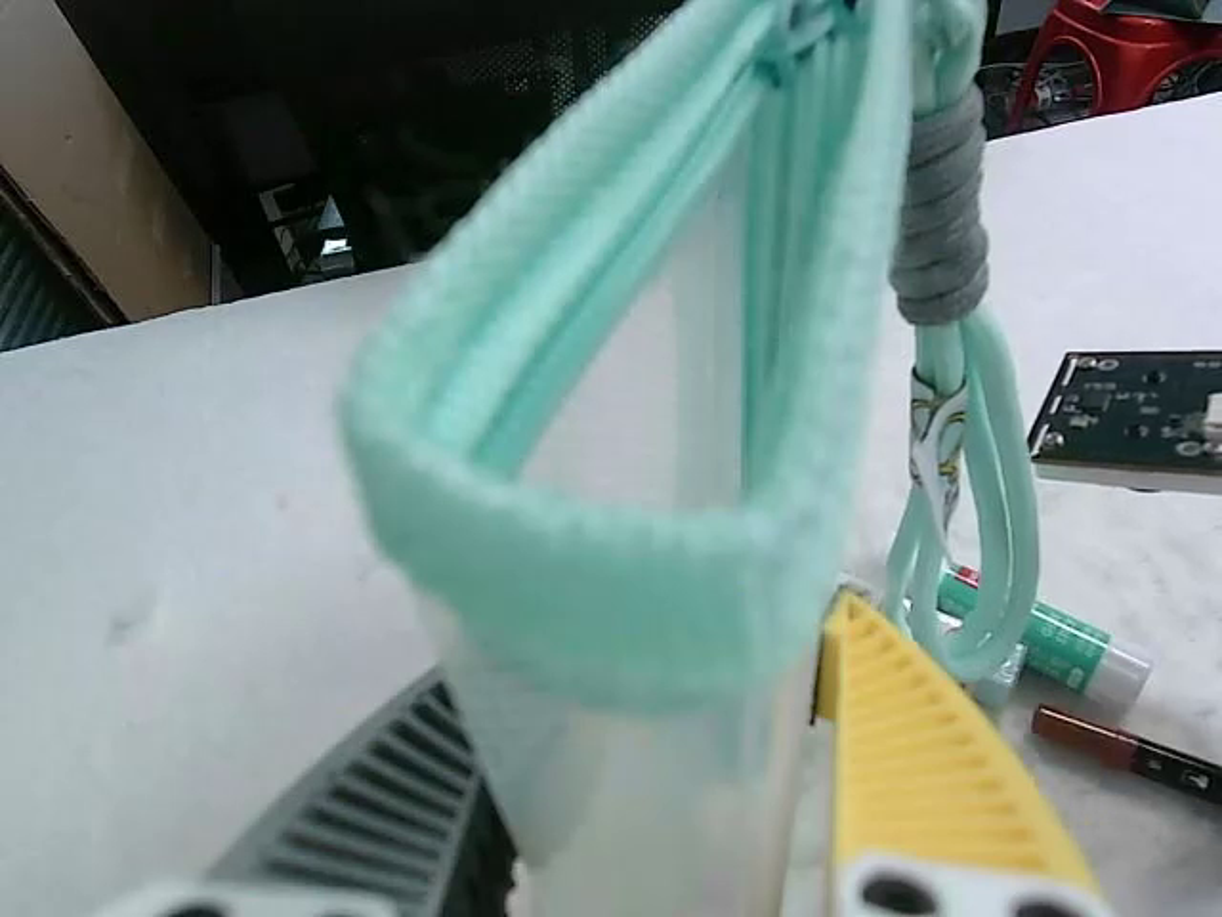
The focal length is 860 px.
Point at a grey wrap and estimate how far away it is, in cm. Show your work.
Position in the image: (940, 272)
Edges: (939, 111), (939, 323)
Apparent size = 323 - 111 = 212 px
True size ≈ 3.5 cm
Distance from the camera = focal length * true size / apparent size = 860 * 3.5 / 212 = 14.2 cm
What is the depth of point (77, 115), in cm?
101.5
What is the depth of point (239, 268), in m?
1.387
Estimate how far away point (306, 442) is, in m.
0.369
